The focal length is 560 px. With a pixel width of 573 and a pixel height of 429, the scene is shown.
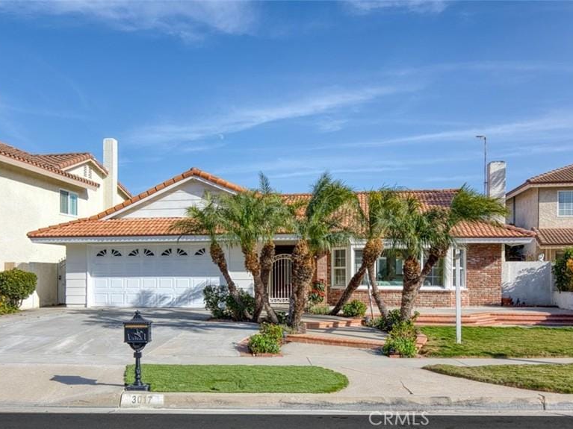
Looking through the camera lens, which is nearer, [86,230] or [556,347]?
[556,347]

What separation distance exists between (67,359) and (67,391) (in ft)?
9.26

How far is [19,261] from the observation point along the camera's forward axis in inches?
861

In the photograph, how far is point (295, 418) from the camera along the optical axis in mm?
7812

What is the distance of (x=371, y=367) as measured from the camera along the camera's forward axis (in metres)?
10.8

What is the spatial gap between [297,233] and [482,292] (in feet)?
30.2

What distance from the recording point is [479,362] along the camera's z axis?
37.4ft

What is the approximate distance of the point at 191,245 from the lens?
20.5m

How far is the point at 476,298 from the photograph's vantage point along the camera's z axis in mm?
20331

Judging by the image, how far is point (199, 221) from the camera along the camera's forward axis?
1592 centimetres

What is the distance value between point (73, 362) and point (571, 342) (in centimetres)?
1167

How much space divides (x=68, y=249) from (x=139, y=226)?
2.97 m

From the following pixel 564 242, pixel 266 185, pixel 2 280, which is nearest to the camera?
pixel 266 185

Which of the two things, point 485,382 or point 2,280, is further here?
point 2,280

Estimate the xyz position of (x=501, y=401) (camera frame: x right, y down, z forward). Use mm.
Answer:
(3223, 2800, 8458)

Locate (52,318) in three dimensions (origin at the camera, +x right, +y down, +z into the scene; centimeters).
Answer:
(-730, 326, 1735)

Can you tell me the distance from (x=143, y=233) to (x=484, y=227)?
12.3 m

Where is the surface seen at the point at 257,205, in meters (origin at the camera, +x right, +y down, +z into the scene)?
(-0.79, -0.24, 15.16)

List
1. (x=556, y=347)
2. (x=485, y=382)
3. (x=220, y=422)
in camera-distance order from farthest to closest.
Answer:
(x=556, y=347)
(x=485, y=382)
(x=220, y=422)

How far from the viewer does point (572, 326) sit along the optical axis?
17.0 meters

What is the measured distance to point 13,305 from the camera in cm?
1970

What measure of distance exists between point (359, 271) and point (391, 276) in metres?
5.26
